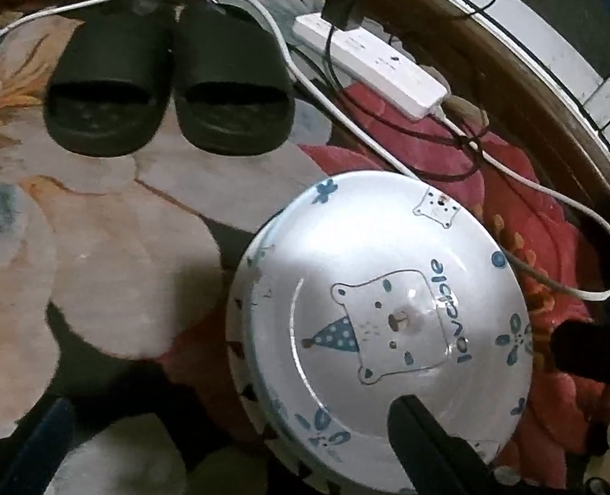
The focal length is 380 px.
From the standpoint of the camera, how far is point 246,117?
0.972ft

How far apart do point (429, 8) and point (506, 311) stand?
47.2 cm

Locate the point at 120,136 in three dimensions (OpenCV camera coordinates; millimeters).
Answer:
(-126, -82, 239)

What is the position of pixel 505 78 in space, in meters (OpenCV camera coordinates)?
(0.293, -0.242, 0.451)

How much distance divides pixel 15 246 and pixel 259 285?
0.533ft

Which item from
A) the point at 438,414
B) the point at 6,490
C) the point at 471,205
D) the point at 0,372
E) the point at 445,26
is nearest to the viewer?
the point at 6,490

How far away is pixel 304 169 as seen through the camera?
0.986 ft

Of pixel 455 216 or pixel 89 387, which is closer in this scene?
pixel 89 387

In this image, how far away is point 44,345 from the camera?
0.173 m

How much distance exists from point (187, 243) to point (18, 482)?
0.189 metres

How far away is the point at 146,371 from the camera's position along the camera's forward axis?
189 millimetres

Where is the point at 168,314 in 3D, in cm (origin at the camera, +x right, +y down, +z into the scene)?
(-7.9, 3.9, 20.9)

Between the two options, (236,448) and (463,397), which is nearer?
(236,448)

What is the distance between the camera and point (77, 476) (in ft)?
0.479

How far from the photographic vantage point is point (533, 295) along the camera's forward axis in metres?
0.333

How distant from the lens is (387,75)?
378 mm

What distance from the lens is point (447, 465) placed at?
76 mm

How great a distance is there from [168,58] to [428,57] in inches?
16.26

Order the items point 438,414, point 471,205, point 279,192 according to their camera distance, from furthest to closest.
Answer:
point 471,205
point 279,192
point 438,414

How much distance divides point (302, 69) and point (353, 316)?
0.281 m

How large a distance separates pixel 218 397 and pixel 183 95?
21.6 centimetres

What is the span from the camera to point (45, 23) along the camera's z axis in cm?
31.2
